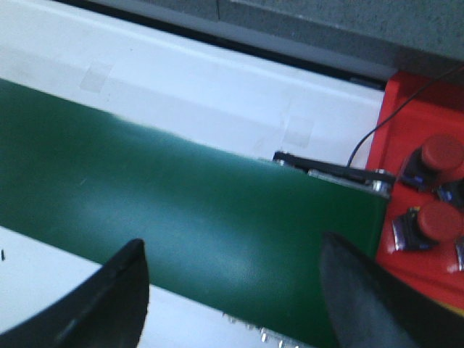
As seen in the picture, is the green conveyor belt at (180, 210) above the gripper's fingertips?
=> yes
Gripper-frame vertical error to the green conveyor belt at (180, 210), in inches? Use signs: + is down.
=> 3.4
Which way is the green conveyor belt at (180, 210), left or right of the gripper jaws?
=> left
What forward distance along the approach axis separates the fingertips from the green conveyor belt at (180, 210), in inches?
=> 8.0
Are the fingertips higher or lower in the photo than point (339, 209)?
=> lower
